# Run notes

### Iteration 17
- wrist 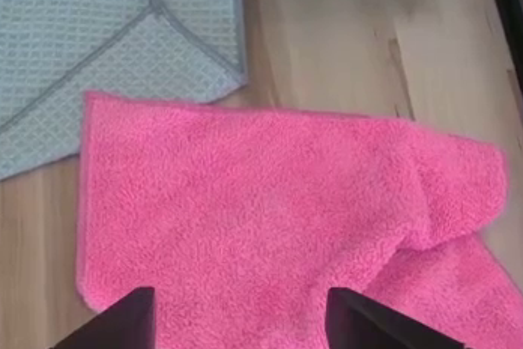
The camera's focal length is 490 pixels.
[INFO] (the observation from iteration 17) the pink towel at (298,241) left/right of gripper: right

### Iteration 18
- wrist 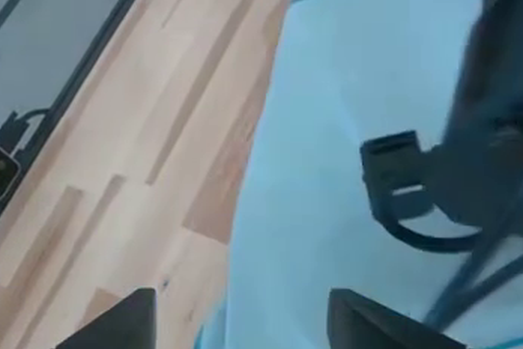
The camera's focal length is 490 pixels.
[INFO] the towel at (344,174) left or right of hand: right
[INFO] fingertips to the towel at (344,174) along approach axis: 0.28 m
